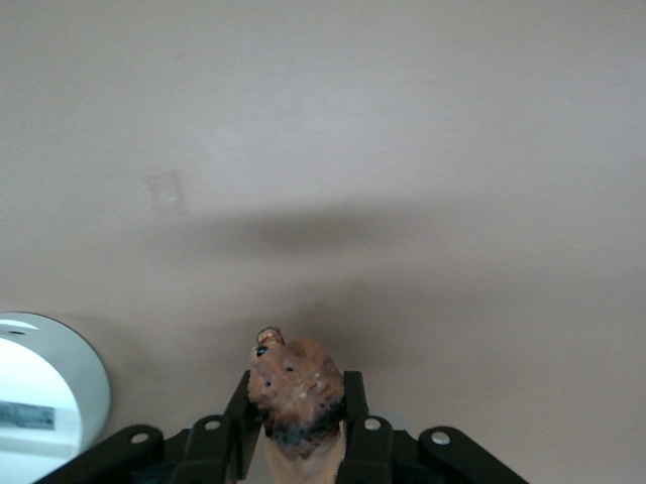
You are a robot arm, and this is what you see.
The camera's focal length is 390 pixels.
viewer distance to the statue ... 134 mm
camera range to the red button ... Not found
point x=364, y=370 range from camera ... 285 mm
